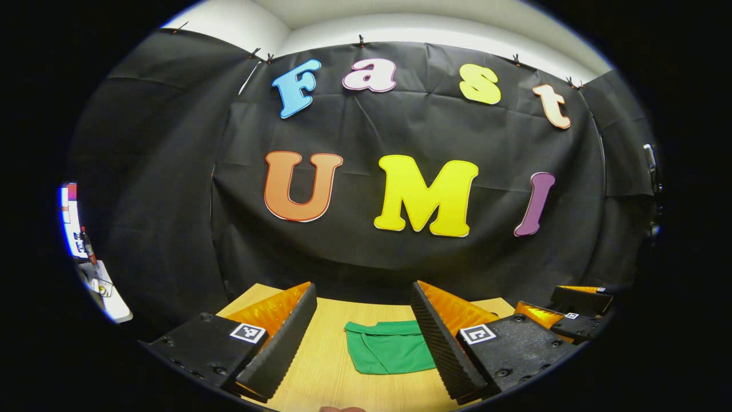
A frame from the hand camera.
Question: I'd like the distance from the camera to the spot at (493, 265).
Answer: Roughly 53.1 cm.

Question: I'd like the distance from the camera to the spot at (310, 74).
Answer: Roughly 55.8 cm.

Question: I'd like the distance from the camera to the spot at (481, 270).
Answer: Roughly 54.4 cm.

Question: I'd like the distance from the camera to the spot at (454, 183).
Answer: Roughly 54.3 cm.

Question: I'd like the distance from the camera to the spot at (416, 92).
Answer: Roughly 53.8 cm.

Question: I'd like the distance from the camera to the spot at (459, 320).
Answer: Roughly 7.9 cm.

